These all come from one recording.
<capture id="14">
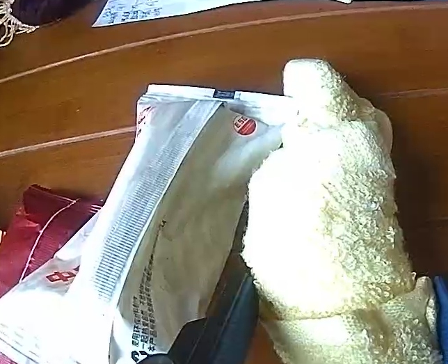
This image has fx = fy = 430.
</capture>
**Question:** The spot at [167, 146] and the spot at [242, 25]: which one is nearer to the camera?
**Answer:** The spot at [167, 146].

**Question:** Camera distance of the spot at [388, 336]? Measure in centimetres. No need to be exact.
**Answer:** Approx. 9 cm.

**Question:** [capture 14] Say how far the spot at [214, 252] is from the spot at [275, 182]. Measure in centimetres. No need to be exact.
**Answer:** Approx. 4 cm.

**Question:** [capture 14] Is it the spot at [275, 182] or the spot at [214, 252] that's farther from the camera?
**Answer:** The spot at [214, 252].

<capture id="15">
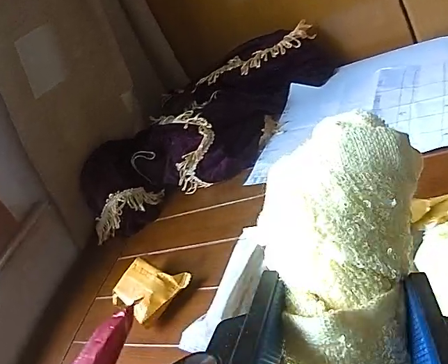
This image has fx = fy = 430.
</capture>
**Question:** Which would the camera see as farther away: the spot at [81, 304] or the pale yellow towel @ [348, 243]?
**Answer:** The spot at [81, 304].

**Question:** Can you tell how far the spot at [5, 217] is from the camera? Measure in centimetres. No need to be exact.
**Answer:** Approx. 53 cm.

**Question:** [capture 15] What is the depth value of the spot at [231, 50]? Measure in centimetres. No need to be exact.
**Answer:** Approx. 72 cm.

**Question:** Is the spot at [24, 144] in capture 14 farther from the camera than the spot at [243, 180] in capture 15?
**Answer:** No.

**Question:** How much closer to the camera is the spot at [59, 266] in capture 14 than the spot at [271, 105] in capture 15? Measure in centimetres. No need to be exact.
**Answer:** 47 cm.

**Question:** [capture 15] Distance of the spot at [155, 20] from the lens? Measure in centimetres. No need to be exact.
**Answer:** Approx. 72 cm.

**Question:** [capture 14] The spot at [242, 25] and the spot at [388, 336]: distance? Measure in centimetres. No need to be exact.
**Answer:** Approx. 18 cm.

